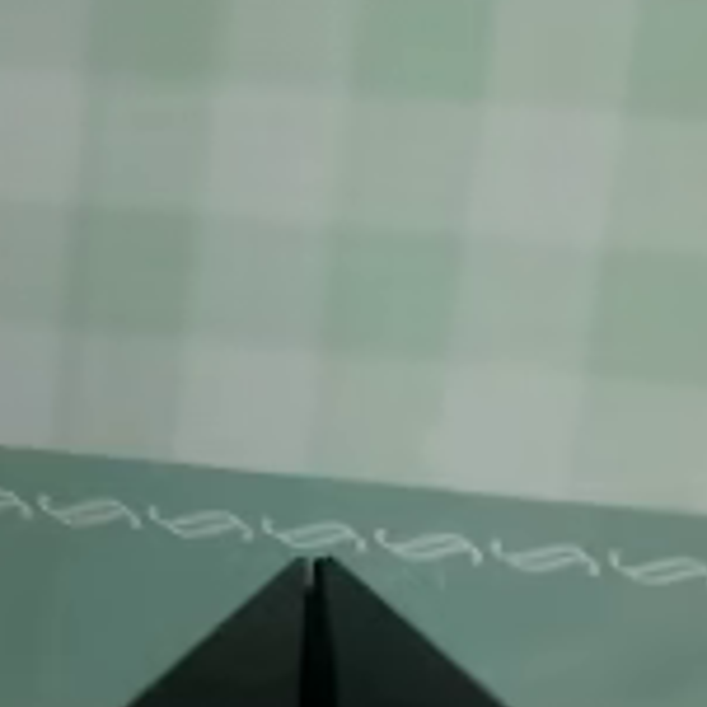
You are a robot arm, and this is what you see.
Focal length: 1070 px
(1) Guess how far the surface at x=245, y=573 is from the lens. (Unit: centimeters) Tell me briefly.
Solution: The depth of the surface at x=245, y=573 is 35.0 centimeters.
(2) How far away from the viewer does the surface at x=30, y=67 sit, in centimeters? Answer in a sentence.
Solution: The distance between the lens and the surface at x=30, y=67 is 33.4 centimeters.
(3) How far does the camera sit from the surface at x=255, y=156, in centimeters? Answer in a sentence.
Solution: The surface at x=255, y=156 appears at a camera distance of 33.3 centimeters.
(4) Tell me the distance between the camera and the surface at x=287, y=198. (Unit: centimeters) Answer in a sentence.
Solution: The z-distance from the camera to the surface at x=287, y=198 is 33.4 centimeters.
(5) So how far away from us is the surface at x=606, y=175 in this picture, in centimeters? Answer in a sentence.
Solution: The estimated depth of the surface at x=606, y=175 from the camera is 32.9 centimeters.
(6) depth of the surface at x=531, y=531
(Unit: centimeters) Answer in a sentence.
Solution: The distance between the camera and the surface at x=531, y=531 comes out to 34.5 centimeters.
